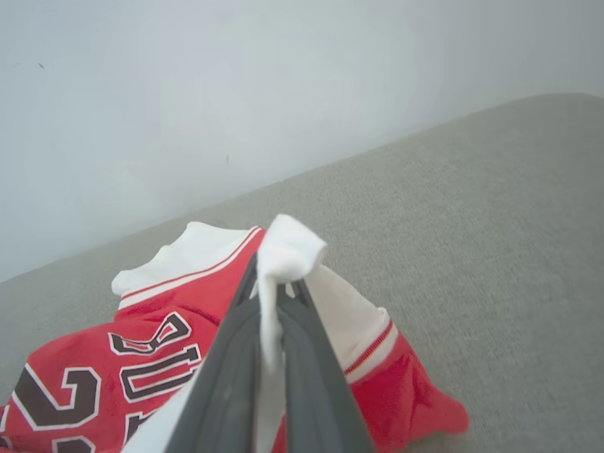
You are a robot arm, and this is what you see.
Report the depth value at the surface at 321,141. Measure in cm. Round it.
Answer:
about 53 centimeters
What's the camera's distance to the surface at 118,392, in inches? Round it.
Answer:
about 8 inches
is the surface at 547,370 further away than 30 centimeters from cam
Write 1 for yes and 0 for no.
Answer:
0
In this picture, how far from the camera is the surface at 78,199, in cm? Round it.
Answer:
about 58 centimeters
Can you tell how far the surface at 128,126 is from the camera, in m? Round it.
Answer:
about 0.51 meters
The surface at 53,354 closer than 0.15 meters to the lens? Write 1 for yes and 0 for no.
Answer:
0
